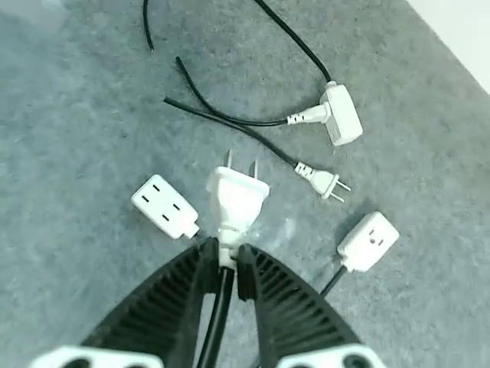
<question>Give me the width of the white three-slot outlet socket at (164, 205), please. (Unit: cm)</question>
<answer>3 cm</answer>
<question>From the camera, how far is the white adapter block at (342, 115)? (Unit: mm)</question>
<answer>304 mm</answer>
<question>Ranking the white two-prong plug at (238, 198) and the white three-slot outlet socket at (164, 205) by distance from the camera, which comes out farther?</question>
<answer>The white three-slot outlet socket</answer>
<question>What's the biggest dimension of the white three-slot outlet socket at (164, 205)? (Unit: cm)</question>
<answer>6 cm</answer>
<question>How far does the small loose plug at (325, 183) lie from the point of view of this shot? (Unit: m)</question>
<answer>0.31 m</answer>
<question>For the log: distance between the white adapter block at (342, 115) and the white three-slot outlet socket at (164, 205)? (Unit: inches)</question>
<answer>7 in</answer>
